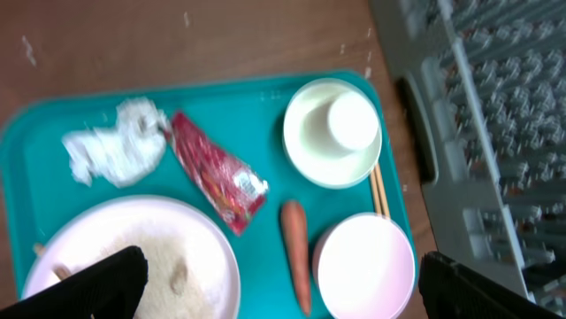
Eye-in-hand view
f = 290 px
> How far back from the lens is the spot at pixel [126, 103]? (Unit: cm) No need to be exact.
The depth is 30 centimeters.
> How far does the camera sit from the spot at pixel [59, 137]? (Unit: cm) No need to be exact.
I'd say 28 centimeters.
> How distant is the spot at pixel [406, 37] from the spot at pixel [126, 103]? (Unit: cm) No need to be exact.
Somewhere around 35 centimeters.
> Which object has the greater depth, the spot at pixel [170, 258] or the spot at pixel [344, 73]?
That would be the spot at pixel [344, 73].
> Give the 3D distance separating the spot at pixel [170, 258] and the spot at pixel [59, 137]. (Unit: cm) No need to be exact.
16 centimeters
